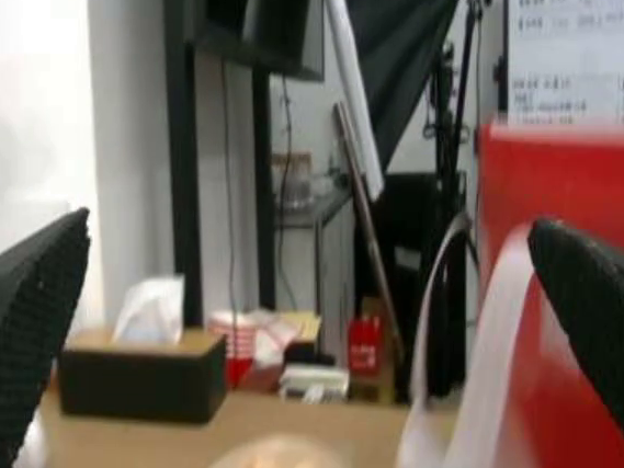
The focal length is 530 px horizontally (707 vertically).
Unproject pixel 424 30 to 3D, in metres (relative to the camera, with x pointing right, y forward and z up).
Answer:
(0.272, 1.308, 0.372)

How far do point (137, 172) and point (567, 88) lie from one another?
77.01 inches

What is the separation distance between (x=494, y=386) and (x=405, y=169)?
2623mm

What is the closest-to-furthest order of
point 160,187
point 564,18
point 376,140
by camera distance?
point 160,187, point 376,140, point 564,18

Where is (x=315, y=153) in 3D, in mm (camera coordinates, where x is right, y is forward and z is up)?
(13, 2842, 320)

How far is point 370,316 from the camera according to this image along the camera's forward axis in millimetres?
2840

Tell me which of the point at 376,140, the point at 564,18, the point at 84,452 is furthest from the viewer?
the point at 564,18

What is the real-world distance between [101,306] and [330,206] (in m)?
1.367

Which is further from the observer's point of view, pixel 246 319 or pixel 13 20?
pixel 246 319

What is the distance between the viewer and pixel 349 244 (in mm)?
2673

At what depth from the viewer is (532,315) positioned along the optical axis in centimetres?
20.9

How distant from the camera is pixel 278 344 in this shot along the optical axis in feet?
4.239

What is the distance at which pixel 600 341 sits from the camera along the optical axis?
0.336 ft

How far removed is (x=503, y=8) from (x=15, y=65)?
6.657 ft

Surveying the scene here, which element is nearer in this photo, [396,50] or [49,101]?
[49,101]

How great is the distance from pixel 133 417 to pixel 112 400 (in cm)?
3.4

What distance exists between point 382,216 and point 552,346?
2593 millimetres

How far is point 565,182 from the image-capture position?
0.180m

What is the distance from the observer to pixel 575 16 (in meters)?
2.247

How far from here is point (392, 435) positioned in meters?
0.704

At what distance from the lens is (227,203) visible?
120.9 cm

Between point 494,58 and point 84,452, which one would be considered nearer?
point 84,452

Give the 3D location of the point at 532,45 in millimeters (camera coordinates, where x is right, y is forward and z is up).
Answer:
(916, 2293, 594)
